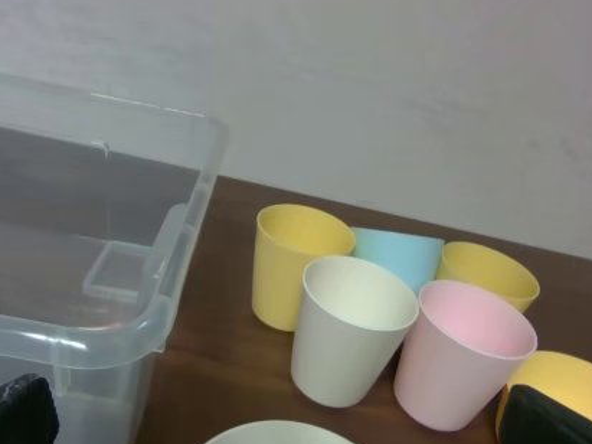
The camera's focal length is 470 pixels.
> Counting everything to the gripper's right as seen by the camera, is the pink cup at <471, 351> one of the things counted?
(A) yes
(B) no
A
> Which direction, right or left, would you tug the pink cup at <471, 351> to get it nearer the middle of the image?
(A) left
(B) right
A
